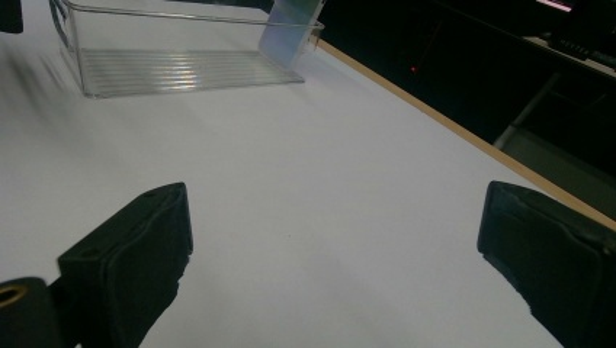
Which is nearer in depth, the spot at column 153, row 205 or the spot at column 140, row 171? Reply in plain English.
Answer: the spot at column 153, row 205
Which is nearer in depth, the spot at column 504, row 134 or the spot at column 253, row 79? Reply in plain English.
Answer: the spot at column 253, row 79
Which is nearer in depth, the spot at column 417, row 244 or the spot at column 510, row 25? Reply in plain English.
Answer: the spot at column 417, row 244
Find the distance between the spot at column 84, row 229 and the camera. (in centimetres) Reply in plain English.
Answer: Roughly 17.5 cm from the viewpoint.
